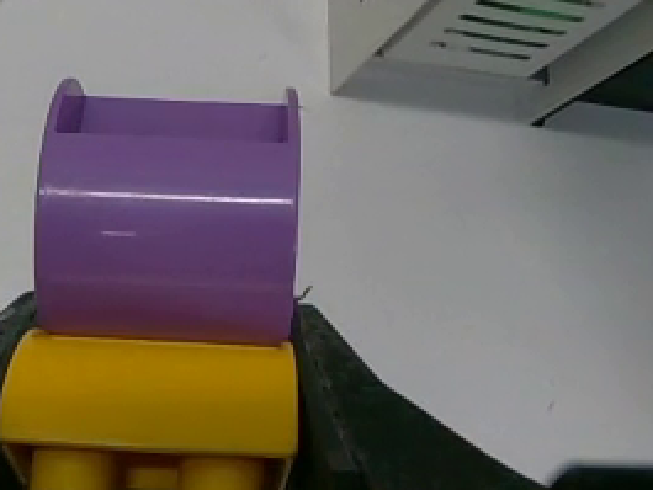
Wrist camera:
How wide is the rounded purple plastic brick located at [168, 200], so I know how far to open the claw? A rough figure will do. about 3 cm
Estimate the distance that separates the yellow lego located at [151, 449] and the rounded purple plastic brick located at [168, 200]. A rough figure will do. about 3 cm
